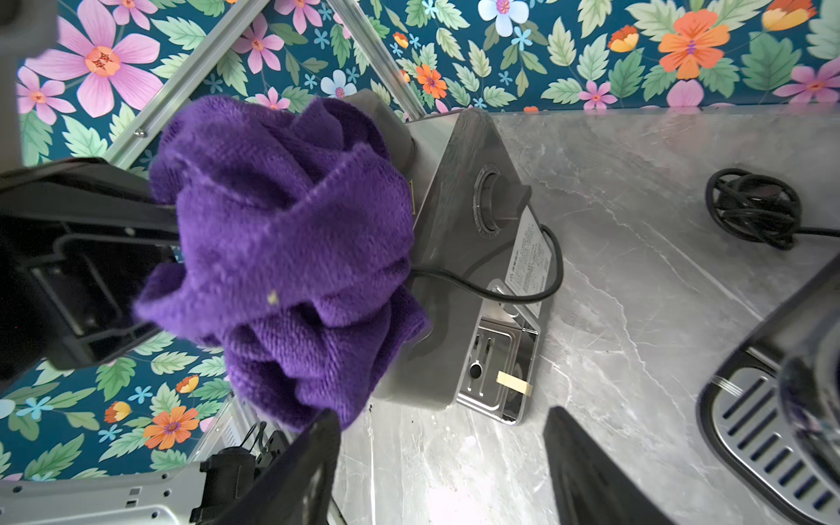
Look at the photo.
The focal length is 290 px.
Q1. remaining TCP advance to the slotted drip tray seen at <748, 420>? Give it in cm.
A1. 10.4 cm

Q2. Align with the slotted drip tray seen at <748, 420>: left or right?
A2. Right

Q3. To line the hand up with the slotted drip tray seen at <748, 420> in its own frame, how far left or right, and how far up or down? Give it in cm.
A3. Right: 26.4 cm, down: 14.0 cm

